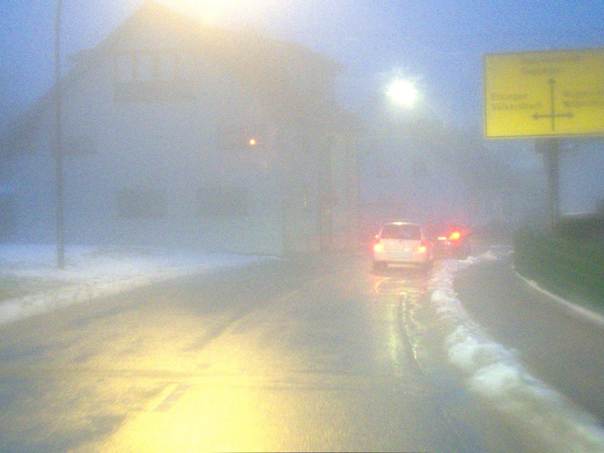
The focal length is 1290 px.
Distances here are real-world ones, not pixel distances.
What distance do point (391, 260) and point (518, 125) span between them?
1161 centimetres

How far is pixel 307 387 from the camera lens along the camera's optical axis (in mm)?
11103

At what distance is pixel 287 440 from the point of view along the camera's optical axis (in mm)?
8588

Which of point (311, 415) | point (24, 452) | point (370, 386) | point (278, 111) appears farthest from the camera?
point (278, 111)

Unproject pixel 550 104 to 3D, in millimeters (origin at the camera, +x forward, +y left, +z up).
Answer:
(24954, -4802, 2340)

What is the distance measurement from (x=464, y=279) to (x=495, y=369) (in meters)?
13.7

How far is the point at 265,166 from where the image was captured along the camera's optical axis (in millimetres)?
50873

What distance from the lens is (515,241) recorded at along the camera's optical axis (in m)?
25.2

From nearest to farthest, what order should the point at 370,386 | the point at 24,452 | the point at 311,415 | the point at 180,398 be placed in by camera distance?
the point at 24,452
the point at 311,415
the point at 180,398
the point at 370,386

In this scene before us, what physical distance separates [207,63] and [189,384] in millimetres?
40670

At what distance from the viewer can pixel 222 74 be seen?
168 feet

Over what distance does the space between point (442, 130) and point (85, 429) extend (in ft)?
57.2

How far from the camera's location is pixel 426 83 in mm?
25413

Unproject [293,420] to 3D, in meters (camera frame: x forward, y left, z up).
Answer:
(9.42, 0.06, -1.40)

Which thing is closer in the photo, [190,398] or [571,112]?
[190,398]

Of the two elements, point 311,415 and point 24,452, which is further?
point 311,415

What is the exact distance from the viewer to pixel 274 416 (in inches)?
380

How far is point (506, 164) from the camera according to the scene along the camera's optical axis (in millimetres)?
25265

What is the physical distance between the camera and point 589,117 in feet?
81.3

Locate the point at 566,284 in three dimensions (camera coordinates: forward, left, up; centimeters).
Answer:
(2499, -513, -112)

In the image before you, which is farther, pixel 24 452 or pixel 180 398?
pixel 180 398

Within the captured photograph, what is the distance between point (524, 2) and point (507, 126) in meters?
2.39

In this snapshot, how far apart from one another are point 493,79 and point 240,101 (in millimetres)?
26646
